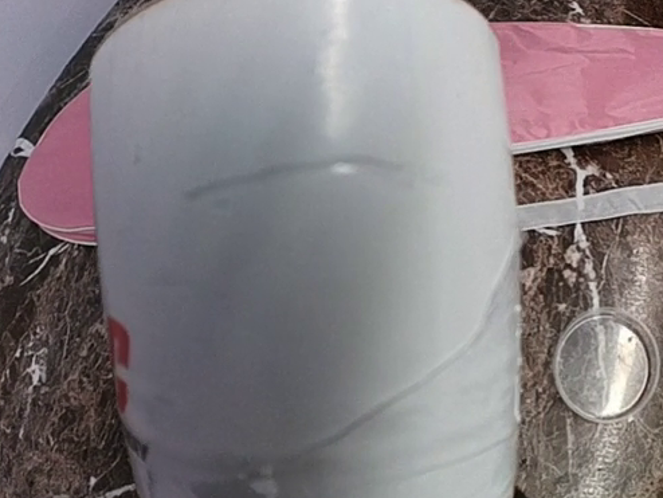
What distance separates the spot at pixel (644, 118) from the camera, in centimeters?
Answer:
26.3
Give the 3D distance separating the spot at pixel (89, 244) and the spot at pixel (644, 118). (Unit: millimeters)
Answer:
452
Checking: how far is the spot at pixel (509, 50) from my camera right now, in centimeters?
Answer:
32.0
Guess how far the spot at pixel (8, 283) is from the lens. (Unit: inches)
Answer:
14.9
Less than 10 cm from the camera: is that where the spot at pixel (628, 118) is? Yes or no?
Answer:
No.
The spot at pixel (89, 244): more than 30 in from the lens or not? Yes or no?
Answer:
No.
